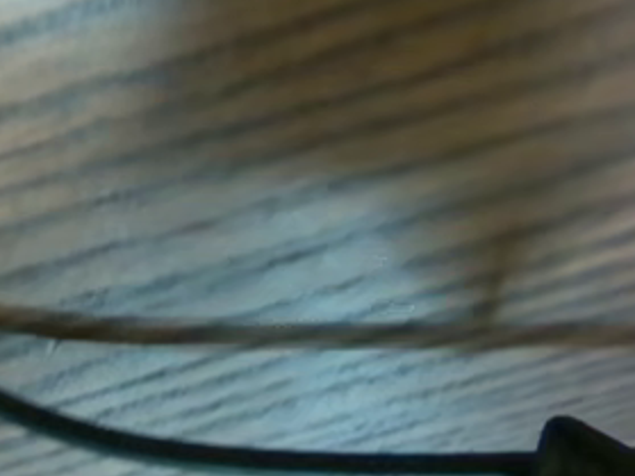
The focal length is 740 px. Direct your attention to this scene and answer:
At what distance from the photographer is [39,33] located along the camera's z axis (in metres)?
0.08

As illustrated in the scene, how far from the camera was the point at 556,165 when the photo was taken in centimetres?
10.4

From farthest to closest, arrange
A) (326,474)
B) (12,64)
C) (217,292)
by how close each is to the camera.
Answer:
(326,474), (217,292), (12,64)

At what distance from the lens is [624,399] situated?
12.7 centimetres

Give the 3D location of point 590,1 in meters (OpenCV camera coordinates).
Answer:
(0.032, -0.028, 0.093)

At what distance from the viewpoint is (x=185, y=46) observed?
3.47 inches

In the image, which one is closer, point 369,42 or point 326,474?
point 369,42

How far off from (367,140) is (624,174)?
0.04m

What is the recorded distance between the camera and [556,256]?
0.366 feet

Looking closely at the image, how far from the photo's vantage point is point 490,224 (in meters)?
0.11

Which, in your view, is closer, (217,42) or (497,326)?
(217,42)

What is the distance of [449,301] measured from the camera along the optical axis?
113 mm

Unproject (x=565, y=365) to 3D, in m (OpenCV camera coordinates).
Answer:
(0.036, 0.019, 0.122)

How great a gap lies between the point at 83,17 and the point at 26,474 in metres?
0.08

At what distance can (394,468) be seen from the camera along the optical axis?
0.13 meters

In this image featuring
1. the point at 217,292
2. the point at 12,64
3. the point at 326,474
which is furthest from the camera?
the point at 326,474

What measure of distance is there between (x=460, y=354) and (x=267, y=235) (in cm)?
3.6

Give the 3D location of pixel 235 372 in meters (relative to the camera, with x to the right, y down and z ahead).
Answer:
(-0.013, 0.021, 0.115)

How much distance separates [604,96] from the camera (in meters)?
0.10

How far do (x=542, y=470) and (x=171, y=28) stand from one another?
73mm

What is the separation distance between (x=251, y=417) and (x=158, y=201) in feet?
0.14

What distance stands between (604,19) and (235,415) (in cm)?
7.6
